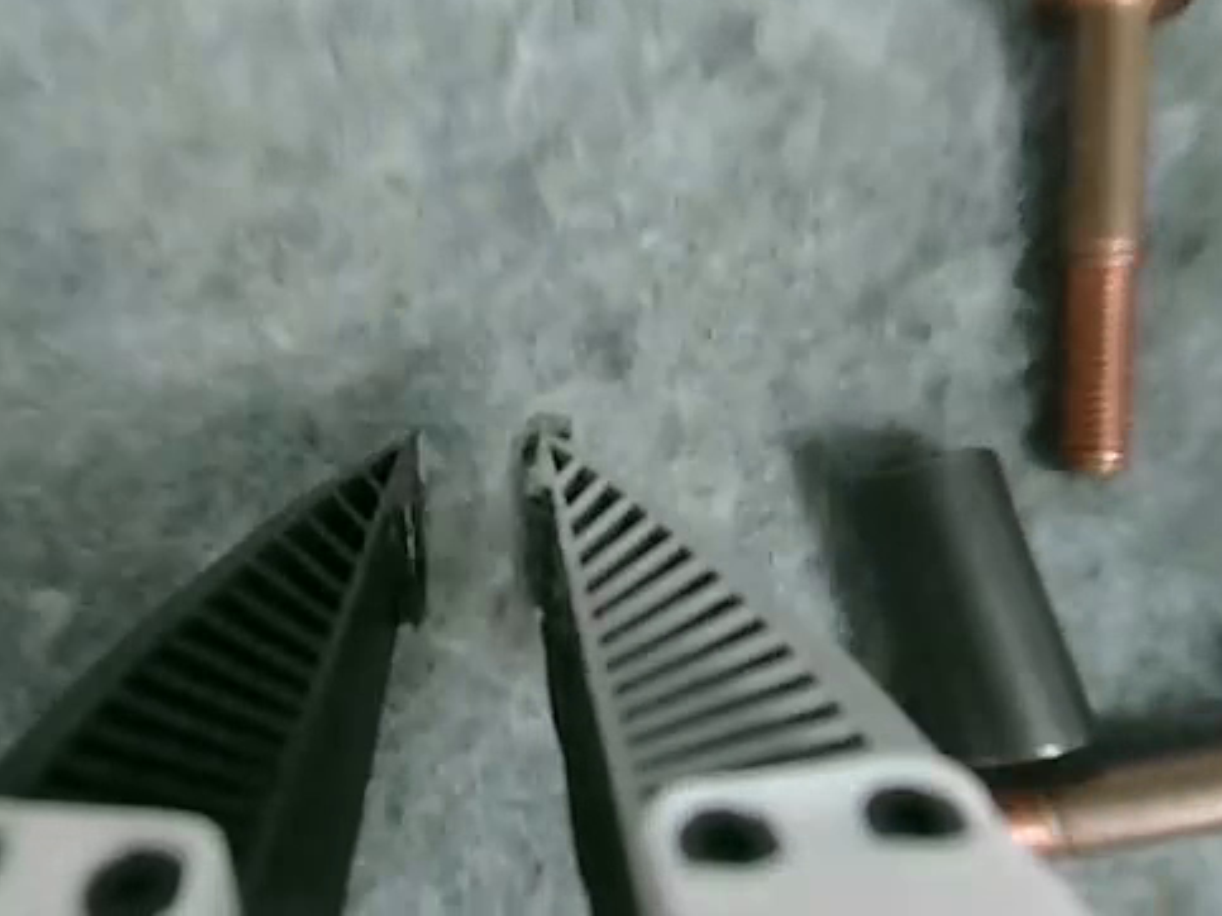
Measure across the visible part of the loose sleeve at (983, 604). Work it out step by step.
Actual size ≈ 2.2 cm
Edges: (875, 645), (1043, 582)
Size in pixels = sqrt((1043 - 875)^2 + (645 - 582)^2) = 179 px
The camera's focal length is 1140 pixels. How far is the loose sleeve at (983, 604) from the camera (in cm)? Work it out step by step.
Distance from the camera = focal length * actual size / size in pixels = 1140 * 2.2 / 179 = 14.0 cm
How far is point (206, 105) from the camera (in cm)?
17.6
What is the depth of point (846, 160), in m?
0.159
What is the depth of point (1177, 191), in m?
0.151
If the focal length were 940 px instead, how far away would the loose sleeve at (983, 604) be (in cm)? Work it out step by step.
Distance from the camera = focal length * actual size / size in pixels = 940 * 2.2 / 179 = 11.6 cm
